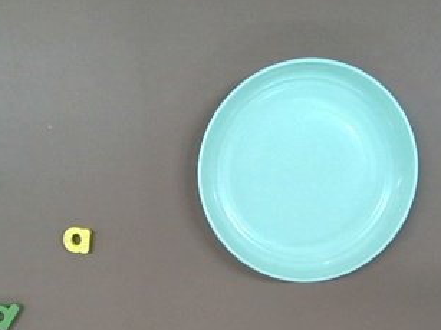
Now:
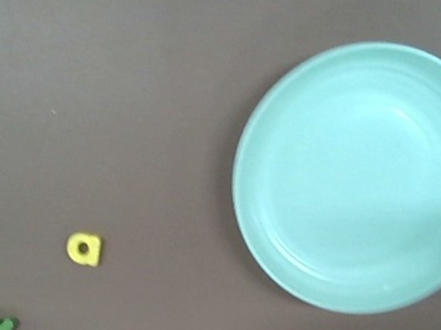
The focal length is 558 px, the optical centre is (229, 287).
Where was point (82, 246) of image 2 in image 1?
[75, 237]
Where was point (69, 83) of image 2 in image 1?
[62, 103]
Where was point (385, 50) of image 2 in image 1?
[314, 64]
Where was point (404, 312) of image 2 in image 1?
[351, 283]
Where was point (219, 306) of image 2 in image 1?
[193, 285]
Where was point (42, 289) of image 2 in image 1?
[43, 276]
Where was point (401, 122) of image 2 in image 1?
[333, 122]
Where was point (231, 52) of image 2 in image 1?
[192, 72]
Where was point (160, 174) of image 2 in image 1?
[138, 174]
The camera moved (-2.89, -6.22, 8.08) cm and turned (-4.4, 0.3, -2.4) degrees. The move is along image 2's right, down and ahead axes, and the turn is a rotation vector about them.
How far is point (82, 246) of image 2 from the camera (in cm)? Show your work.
Match in image 1: (75, 237)
Lens distortion: small
With the camera's turn undone = (75, 237) rotated by (4.4, -0.3, 2.4) degrees = (73, 187)
Shift in y = 187 - 246 = -59 px
Pixels from centre = 187 - 287 = -100 px
Depth = (focal length * move down - pixels from centre * move ahead) / shift = (558 * (-6.22) - (-100) * 8.08) / (-59) = (-3470.76 - (-808)) / (-59) = -2662.76 / (-59) = 45.1 cm
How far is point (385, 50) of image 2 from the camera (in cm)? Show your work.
Match in image 1: (314, 64)
Lens distortion: small
With the camera's turn undone = (314, 64) rotated by (4.4, -0.3, 2.4) degrees = (324, 17)
Shift in x = 324 - 385 = -61 px
Pixels from centre = 324 - 229 = 95 px
Depth = (focal length * move right - pixels from centre * move ahead) / shift = (558 * (-2.89) - 95 * 8.08) / (-61) = (-1612.62 - 767.6) / (-61) = -2380.22 / (-61) = 39.0 cm
